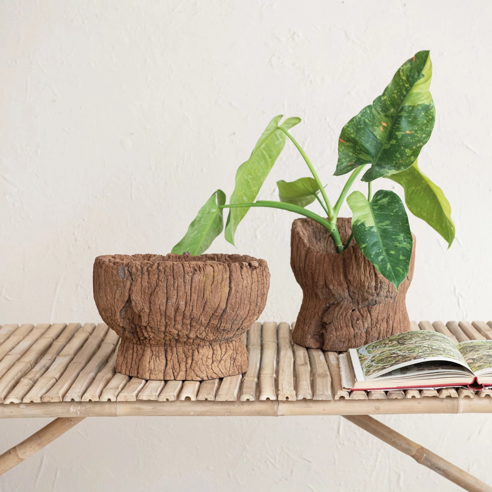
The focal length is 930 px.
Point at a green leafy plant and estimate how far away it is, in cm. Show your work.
Pixel: (357, 151)
Endpoints: (172, 250), (430, 136)
Size in pixels = √((430 − 172)² + (250 − 136)²) = 282 px
True size ≈ 47.8 cm
Distance from the camera = focal length × true size / size in pixels = 930 × 47.8 / 282 = 157.6 cm
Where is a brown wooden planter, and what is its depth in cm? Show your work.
Pixel: (180, 311)
Endpoints: (98, 308), (260, 313)
Size in pixels = √((260 − 98)² + (313 − 308)²) = 162 px
True size ≈ 26.5 cm
Distance from the camera = focal length × true size / size in pixels = 930 × 26.5 / 162 = 152.1 cm
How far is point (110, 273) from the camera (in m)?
1.505
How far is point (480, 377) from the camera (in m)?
1.483
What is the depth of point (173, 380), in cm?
154.3
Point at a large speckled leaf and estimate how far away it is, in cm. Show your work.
Pixel: (391, 124)
Endpoints: (338, 175), (430, 57)
Size in pixels = √((430 − 338)² + (175 − 57)²) = 150 px
True size ≈ 25.0 cm
Distance from the camera = focal length × true size / size in pixels = 930 × 25.0 / 150 = 155.0 cm
